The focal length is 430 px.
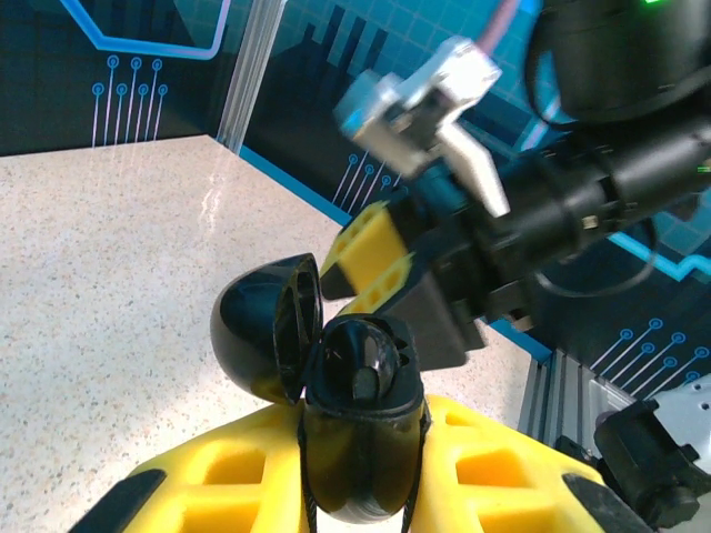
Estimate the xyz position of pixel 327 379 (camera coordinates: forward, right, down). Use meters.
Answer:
(0.071, -0.005, 0.019)

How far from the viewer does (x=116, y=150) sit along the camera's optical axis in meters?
0.65

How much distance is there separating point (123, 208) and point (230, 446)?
568mm

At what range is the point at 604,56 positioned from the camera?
167 millimetres

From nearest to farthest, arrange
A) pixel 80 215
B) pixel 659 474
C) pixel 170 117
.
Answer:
pixel 659 474 < pixel 80 215 < pixel 170 117

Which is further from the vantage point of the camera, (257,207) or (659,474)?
(257,207)

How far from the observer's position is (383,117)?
16.8 cm

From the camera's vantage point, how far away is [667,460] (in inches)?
14.25

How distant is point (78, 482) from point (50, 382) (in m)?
0.09

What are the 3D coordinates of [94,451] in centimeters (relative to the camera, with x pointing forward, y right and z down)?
(31.7, -19.3, 13.8)

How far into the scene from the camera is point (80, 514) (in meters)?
0.28

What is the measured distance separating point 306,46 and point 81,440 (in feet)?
2.24

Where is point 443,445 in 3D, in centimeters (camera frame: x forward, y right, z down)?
(6.8, 1.4, 2.8)

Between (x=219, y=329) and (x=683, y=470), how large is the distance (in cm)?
43.4

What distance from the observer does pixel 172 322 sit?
44.1cm

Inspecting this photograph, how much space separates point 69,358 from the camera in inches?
14.39

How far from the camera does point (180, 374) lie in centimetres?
39.7

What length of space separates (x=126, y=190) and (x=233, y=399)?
352mm

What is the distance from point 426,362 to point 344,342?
0.459 ft

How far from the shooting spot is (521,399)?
58.1 centimetres

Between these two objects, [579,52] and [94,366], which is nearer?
[579,52]

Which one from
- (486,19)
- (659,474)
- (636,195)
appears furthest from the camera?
(486,19)

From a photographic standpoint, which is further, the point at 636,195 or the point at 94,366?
the point at 94,366
